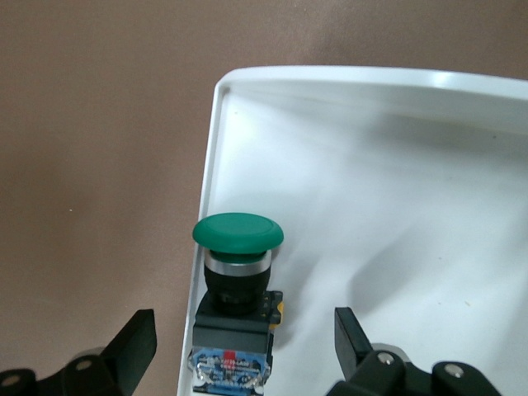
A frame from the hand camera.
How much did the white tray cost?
Can't tell from the photo.

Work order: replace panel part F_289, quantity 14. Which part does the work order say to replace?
The work order says to replace panel part F_289.

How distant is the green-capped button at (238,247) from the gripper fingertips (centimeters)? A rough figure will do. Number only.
5

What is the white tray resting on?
The white tray is on a plain brown surface.

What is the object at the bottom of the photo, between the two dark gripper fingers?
It is a push button switch with a green cap and a black body.

